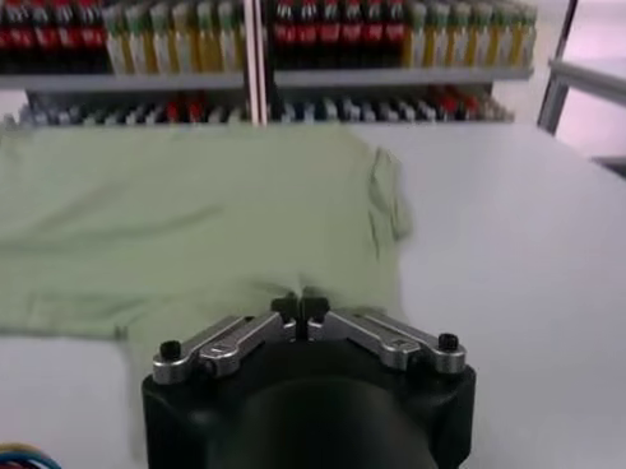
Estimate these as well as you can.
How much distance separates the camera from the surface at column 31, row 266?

13.9 in

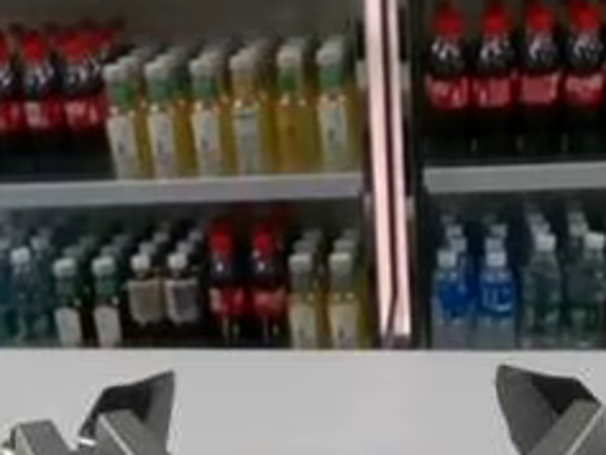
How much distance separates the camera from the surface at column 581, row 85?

52.1 in

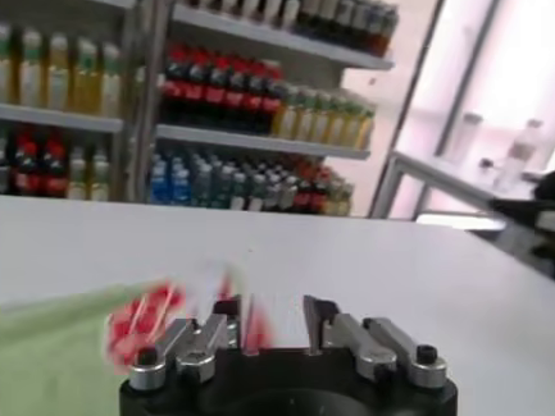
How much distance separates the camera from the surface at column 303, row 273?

19.7 in

